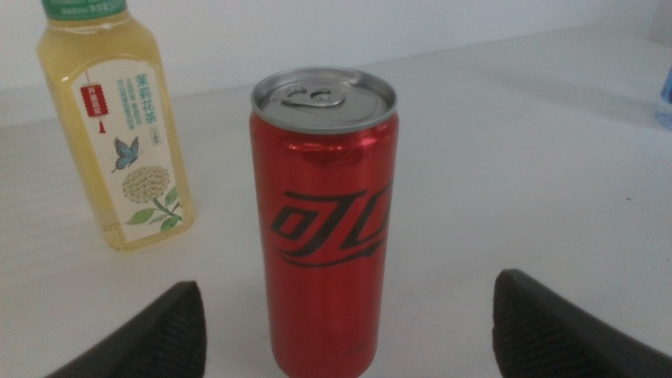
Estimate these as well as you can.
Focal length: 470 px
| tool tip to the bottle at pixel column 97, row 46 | 21.2 cm. |
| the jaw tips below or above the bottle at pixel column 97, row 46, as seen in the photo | Below. |
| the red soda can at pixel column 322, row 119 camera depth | 16.5 cm. |
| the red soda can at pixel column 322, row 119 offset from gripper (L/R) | Left: 0.8 cm. |
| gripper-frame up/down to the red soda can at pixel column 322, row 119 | Up: 3.5 cm. |
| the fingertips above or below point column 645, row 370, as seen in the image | Above. |
